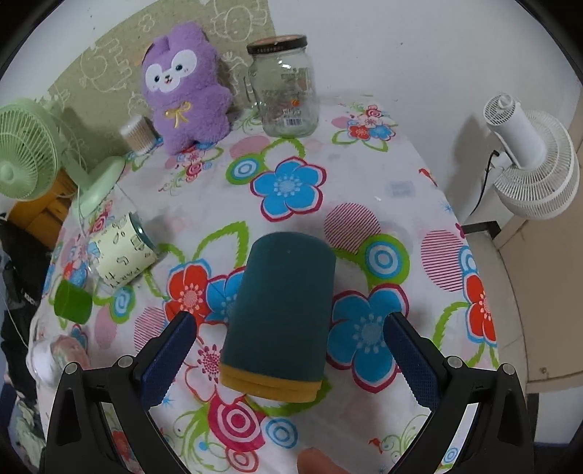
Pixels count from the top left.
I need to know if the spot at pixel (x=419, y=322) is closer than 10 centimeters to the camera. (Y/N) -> N
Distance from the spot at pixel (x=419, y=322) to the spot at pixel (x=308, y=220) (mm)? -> roughly 138 millimeters
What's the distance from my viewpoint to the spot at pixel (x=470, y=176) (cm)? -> roughly 53.4 centimeters
